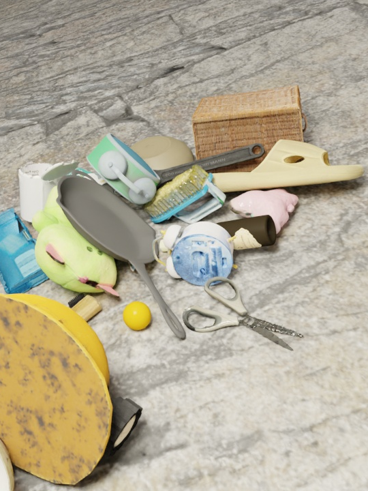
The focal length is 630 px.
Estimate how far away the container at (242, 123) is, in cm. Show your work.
Edge pixels: (192, 127), (306, 127)
Actual size ~ 20.4 cm
Size in pixels = 306 - 192 = 114 px
Distance from the camera = focal length * actual size / size in pixels = 630 * 20.4 / 114 = 112.7 cm
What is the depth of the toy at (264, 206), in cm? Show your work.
Edge pixels: (233, 198), (286, 223)
Actual size ~ 9.2 cm
Size in pixels = sqrt((286 - 233)**2 + (223 - 198)**2) = 59 px
Distance from the camera = focal length * actual size / size in pixels = 630 * 9.2 / 59 = 98.2 cm
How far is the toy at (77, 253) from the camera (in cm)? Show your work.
Edge pixels: (45, 204), (119, 297)
Actual size ~ 18.7 cm
Size in pixels = sqrt((119 - 45)**2 + (297 - 204)**2) = 119 px
Distance from the camera = focal length * actual size / size in pixels = 630 * 18.7 / 119 = 99.0 cm
